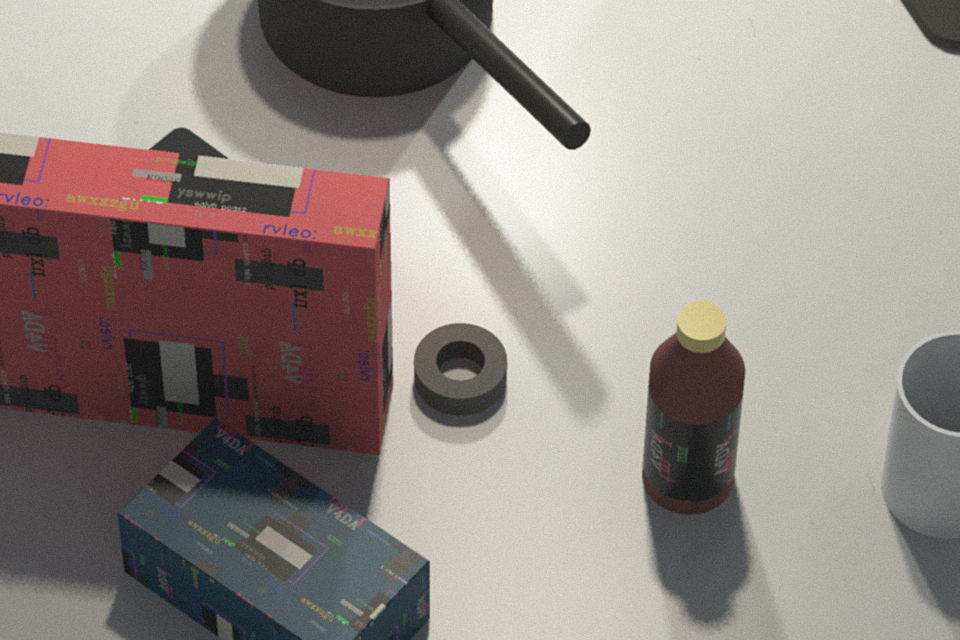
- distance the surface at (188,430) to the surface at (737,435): 0.36 m
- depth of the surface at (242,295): 2.39 m
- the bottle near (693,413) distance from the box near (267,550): 0.27 m
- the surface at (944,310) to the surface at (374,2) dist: 0.47 m
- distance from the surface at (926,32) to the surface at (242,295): 0.59 m
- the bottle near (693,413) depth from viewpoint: 2.39 m
